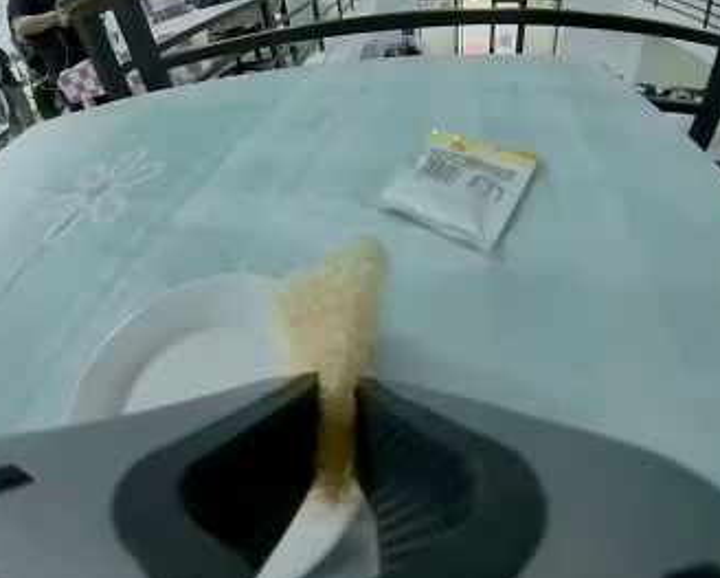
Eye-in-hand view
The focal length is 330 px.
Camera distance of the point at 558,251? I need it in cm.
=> 17.6 cm
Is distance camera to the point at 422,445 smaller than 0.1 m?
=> yes
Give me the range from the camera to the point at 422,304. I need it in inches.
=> 6.7 in
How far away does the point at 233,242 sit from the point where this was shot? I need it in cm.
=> 21.2 cm
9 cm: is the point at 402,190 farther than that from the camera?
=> yes
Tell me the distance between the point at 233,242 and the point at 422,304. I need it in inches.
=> 5.1 in
